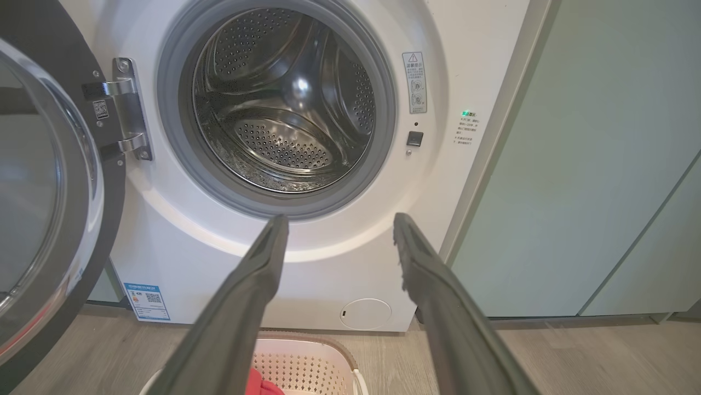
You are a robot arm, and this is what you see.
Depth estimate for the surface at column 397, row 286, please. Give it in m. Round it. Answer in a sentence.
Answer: Looking through the camera, the surface at column 397, row 286 is about 0.54 m away.
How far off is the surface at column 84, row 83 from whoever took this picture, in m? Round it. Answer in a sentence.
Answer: Along the camera's viewing axis, the surface at column 84, row 83 is 0.28 m out.
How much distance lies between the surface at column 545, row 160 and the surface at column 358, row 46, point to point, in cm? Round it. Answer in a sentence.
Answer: The direct distance between the surface at column 545, row 160 and the surface at column 358, row 46 works out to 34 cm.
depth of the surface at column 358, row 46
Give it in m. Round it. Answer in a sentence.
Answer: From where the picture was taken, the surface at column 358, row 46 is about 0.33 m away.
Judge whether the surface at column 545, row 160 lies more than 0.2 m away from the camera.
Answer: Yes.
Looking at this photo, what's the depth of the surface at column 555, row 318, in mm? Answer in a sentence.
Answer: The z-distance from the camera to the surface at column 555, row 318 is 668 mm.
